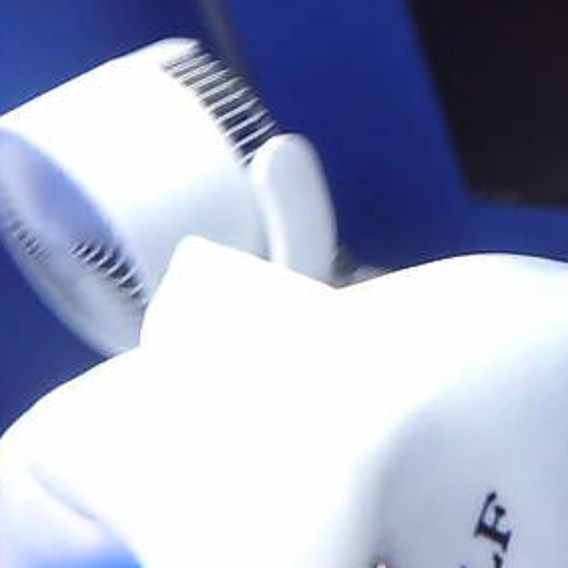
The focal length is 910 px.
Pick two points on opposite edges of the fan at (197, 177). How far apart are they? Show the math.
Physical size ~ 23.4 cm
Opposite edges: (5, 242), (305, 141)
Size in the image = sqrt((305 - 5)**2 + (242 - 141)**2) = 317 px
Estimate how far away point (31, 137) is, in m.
0.585
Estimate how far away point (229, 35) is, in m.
0.842
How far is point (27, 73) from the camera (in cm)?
72.5
